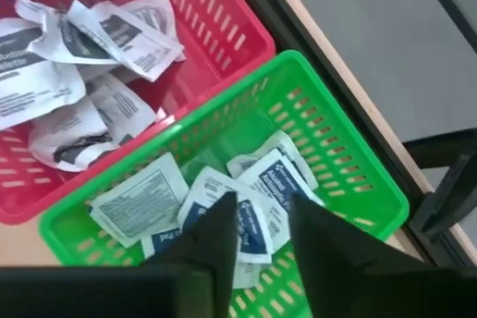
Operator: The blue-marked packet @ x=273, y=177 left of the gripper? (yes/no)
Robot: No.
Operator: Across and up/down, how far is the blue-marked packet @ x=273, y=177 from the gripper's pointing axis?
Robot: Move the gripper 13 millimeters to the right and 29 millimeters down.
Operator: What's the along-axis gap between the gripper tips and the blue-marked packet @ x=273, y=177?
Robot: 83 millimeters from the fingertips.
